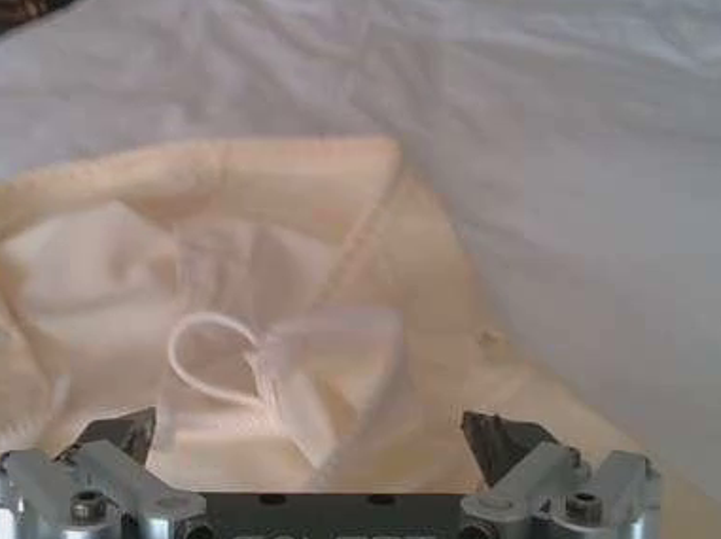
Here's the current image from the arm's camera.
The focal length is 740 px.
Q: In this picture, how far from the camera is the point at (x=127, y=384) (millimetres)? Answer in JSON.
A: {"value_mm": 310}
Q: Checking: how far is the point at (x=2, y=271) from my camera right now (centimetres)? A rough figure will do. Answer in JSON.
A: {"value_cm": 36}
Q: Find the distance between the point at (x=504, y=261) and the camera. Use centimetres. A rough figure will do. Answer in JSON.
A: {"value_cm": 42}
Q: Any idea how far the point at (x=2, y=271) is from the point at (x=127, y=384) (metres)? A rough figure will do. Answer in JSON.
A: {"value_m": 0.10}
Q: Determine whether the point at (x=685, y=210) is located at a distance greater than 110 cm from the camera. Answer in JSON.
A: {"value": false}
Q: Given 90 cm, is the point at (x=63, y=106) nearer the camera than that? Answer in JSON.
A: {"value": true}
